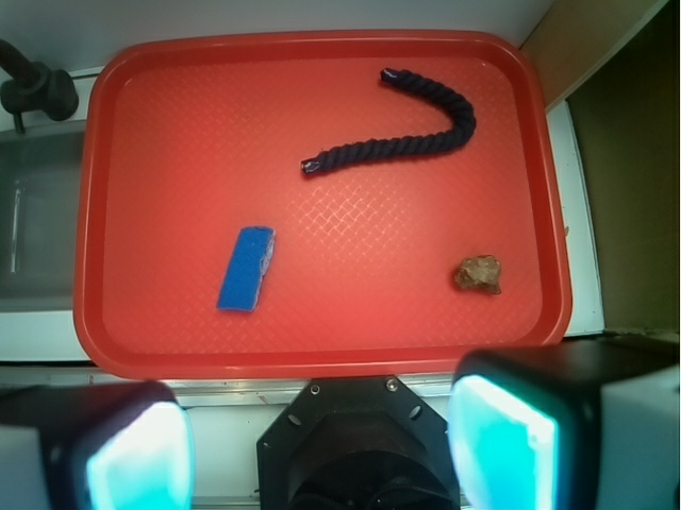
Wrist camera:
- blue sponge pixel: column 248, row 268
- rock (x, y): column 479, row 273
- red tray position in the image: column 161, row 160
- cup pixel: not in this picture
